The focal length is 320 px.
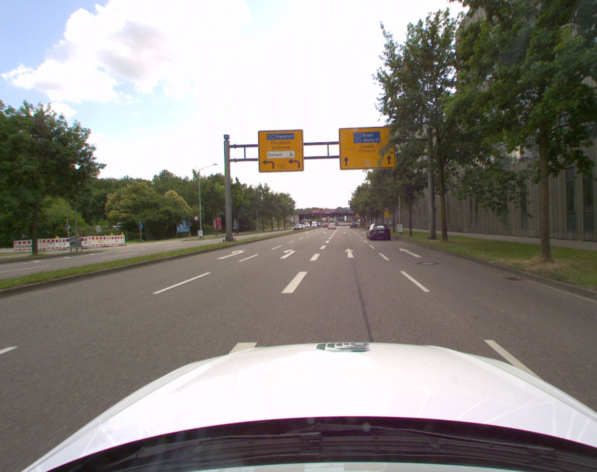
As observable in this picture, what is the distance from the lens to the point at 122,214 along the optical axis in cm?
4818

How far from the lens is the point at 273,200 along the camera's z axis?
79.8 metres

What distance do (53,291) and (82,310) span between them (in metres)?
2.69

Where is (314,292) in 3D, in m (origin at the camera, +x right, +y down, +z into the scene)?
(0.39, 1.20, 6.99)

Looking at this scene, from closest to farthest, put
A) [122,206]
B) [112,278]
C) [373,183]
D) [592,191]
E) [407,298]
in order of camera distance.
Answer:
1. [407,298]
2. [112,278]
3. [592,191]
4. [373,183]
5. [122,206]

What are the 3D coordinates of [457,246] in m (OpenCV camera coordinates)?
(7.93, 0.54, 15.16)

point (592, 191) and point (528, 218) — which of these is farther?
point (528, 218)

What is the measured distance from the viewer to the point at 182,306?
20.9ft

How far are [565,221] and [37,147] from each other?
3436cm

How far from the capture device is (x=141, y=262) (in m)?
12.5

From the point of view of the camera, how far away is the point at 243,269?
10991 mm

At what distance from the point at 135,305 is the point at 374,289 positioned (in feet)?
15.6

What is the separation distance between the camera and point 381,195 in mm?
40264

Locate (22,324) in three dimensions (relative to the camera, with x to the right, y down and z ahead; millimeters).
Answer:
(-4232, 1338, 5691)

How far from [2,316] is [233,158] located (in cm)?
1853

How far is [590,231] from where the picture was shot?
15289 mm

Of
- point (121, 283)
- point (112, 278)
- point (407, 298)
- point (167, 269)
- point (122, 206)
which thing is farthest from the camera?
point (122, 206)

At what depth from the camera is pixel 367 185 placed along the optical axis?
40.6 metres

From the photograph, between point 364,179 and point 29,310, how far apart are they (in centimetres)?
3801

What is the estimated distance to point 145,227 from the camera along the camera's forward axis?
49435mm

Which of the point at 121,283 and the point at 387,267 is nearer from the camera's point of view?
the point at 121,283

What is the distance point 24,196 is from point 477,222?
113 ft

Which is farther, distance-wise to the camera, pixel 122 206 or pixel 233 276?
pixel 122 206
